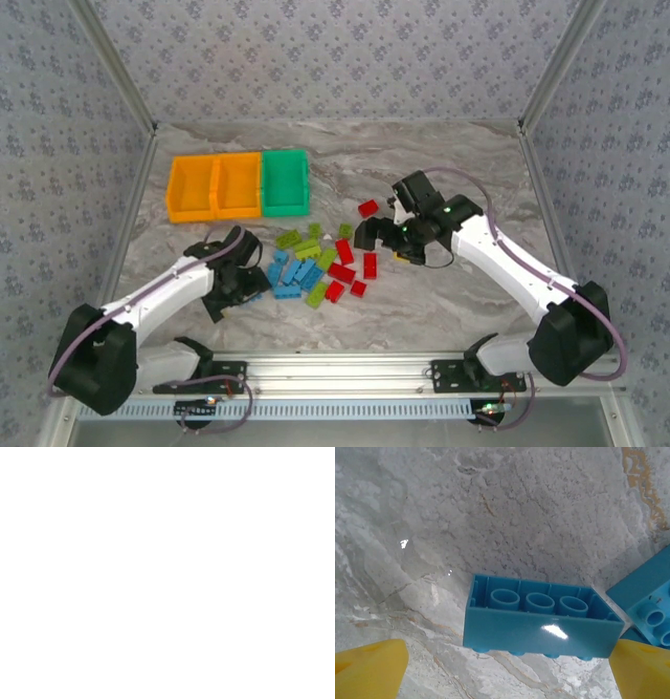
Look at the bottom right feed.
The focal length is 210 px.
### Say whether the arm needs to shift left or right to align with the blue brick at pixel column 542, row 626.
(a) right
(b) left
a

### Say the depth of the blue brick at pixel column 542, row 626.
(a) 79 millimetres
(b) 309 millimetres
(c) 125 millimetres
(d) 196 millimetres
a

### In the eye-in-hand camera, how far vertically is the blue brick at pixel column 542, row 626 from the gripper's approach line?
Up: 19 millimetres

